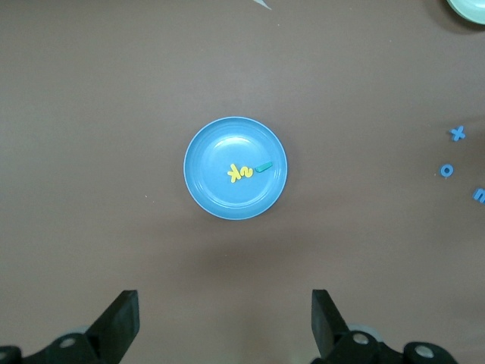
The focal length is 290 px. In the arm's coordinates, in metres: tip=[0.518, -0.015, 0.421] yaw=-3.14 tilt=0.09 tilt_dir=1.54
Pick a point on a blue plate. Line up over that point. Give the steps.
Blue plate: pixel (231, 191)
Going straight down, the gripper lands at: (240, 179)
Offset right in the image ≈ -0.017 m
Offset up in the image ≈ -0.024 m
Image right, in the arm's axes = (cos(yaw), sin(yaw)) = (cos(-3.14), sin(-3.14)) = (-1.000, -0.002)
Image up, in the arm's axes = (-sin(yaw), cos(yaw)) = (0.002, -1.000)
Move = offset right · image right + offset up · image up = -0.017 · (-1.000, -0.002) + (-0.024) · (0.002, -1.000) = (0.017, 0.024) m
Goal = tip + move = (0.518, -0.015) + (0.017, 0.024) = (0.535, 0.009) m
Distance to move = √(0.017² + 0.024²) = 0.029 m
Lined up before the move (within 0.02 m)? 0.029 ≥ 0.02, so no
